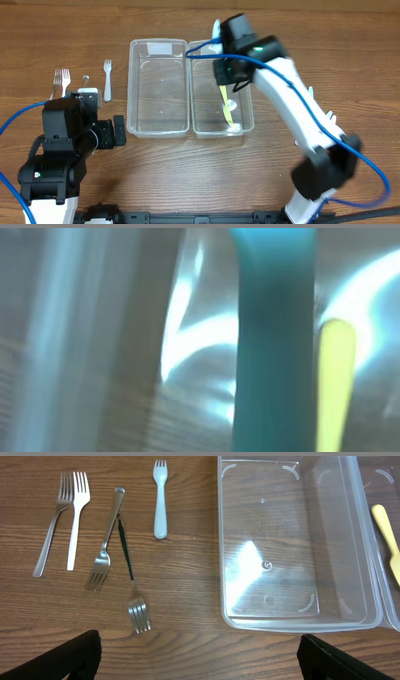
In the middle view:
From this vantage point, how far off is the yellow utensil at x=336, y=411? Measure in inches. Roughly is fine. Don't use digits. ten inches
Work out how far pixel x=26, y=404 is from pixel x=32, y=318. Measure in inches. Roughly is fine. Don't use digits. two inches
the depth at pixel x=180, y=419? Measure in inches. Roughly is fine. Don't use digits. eleven inches
Please tell me the depth of pixel x=35, y=431 as seen from the camera. Measure in inches. Roughly is fine. Don't use digits. eleven inches
If I'm looking through this camera, how far away is pixel x=26, y=404? Measure in inches. Roughly is fine. Don't use digits. eleven inches
How far away from the viewer does pixel x=169, y=400 sit? Measure in inches. Roughly is fine. Don't use digits. eleven inches
How much is the distance from the yellow utensil at x=336, y=411 to pixel x=35, y=431? Measure in inches. Roughly is fine. Don't use digits. seven inches
Please tell me the depth of pixel x=32, y=318 as seen from the camera. Measure in inches. Roughly is fine. Don't use digits. eleven inches
